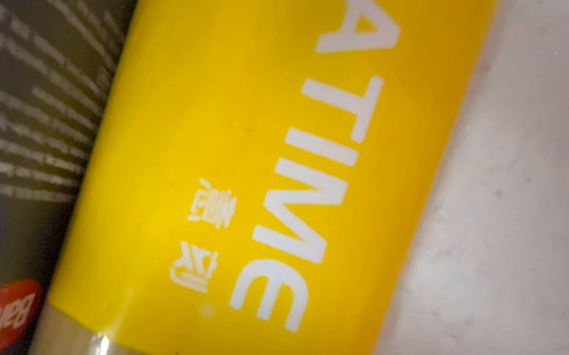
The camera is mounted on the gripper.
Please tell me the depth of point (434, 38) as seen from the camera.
about 10.2 centimeters
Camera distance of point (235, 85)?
about 9.5 centimeters
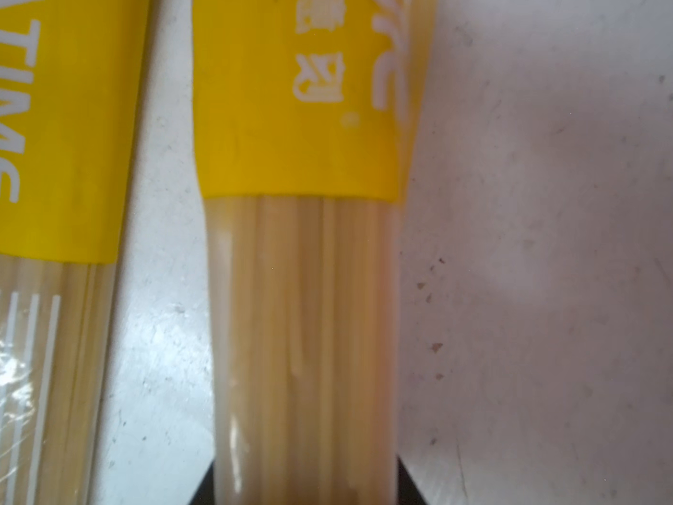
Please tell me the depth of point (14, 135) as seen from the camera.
about 8.7 centimeters
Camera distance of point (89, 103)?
about 9.3 centimeters
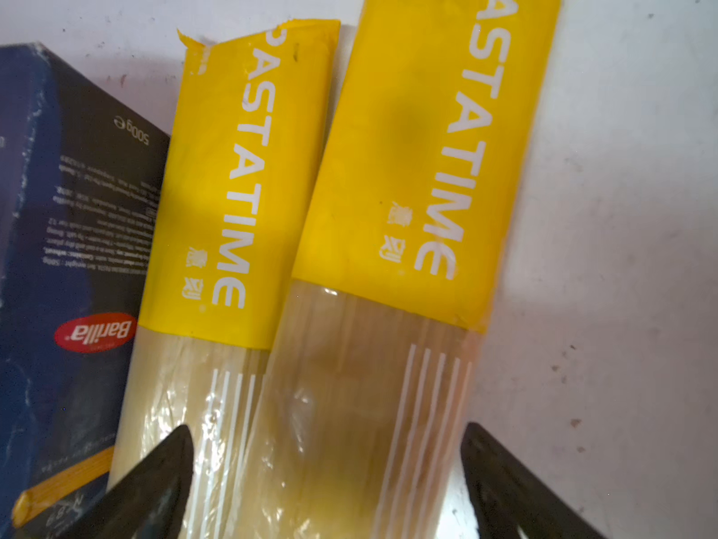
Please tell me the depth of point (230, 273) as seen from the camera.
about 12.9 centimeters
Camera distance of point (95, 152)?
about 11.2 centimeters
